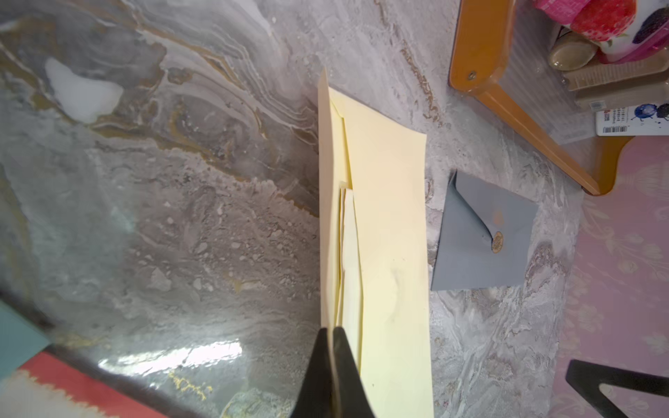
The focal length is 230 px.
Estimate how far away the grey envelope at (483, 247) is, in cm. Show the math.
True span ≈ 11.2 cm
Edges: (477, 287), (494, 185)
Span in pixels = √((494 − 477)² + (287 − 185)²) = 103 px
Depth = focal length × true span ÷ span in pixels = 230 × 11.2 ÷ 103 = 25.0 cm
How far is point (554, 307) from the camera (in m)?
0.439
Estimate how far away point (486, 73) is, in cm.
18.0
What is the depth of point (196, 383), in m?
0.119
